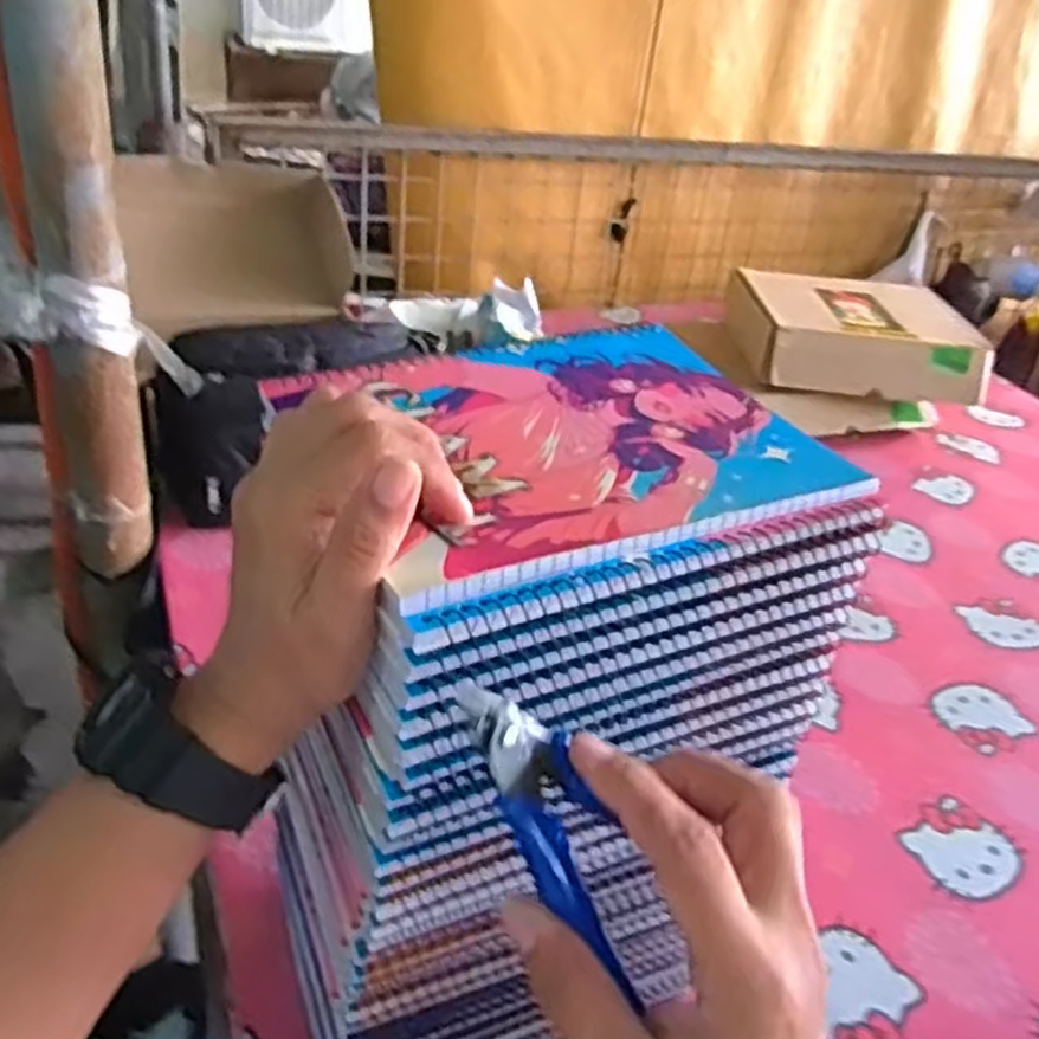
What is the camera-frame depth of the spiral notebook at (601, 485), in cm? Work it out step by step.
Edge pixels: (394, 602), (875, 477)
Actual span parallel to the image plane ≈ 19.5 cm
Span in the image = √((875 - 394)² + (602 - 477)²) = 497 px
Focal length ≈ 940 px
Depth = focal length × actual span / span in the image = 940 × 19.5 / 497 = 36.9 cm
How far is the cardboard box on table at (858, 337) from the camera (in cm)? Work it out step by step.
Edge pixels: (725, 324), (993, 351)
Actual span parallel to the image plane ≈ 34.0 cm
Span in the image = √((993 - 725)² + (351 - 324)²) = 269 px
Depth = focal length × actual span / span in the image = 940 × 34.0 / 269 = 118.8 cm
